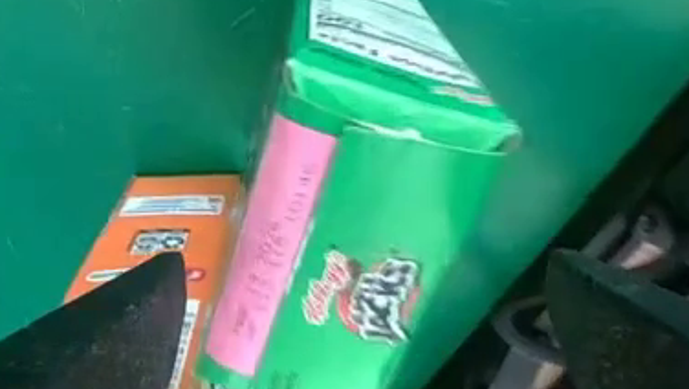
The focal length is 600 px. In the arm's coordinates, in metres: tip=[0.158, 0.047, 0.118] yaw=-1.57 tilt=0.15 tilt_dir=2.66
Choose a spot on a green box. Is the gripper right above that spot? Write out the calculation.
Green box: at (367, 298)
Spot straight below the gripper: (380, 284)
Offset right in the picture ~ -0.003 m
Offset up in the picture ~ -0.003 m
Picture right, in the arm's axes = (cos(yaw), sin(yaw)) = (cos(-1.57), sin(-1.57)) = (0.001, -1.000)
Picture up, in the arm's axes = (-sin(yaw), cos(yaw)) = (1.000, 0.001)
Move = offset right * picture right + offset up * picture up = -0.003 * (0.001, -1.000) + (-0.003) * (1.000, 0.001) = (-0.003, 0.003) m
New position = tip + move = (0.158, 0.047) + (-0.003, 0.003) = (0.155, 0.050) m
Distance to move = sqrt((-0.003)**2 + 0.003**2) = 0.004 m
Lined up (within 0.02 m)? 0.004 < 0.02, so yes
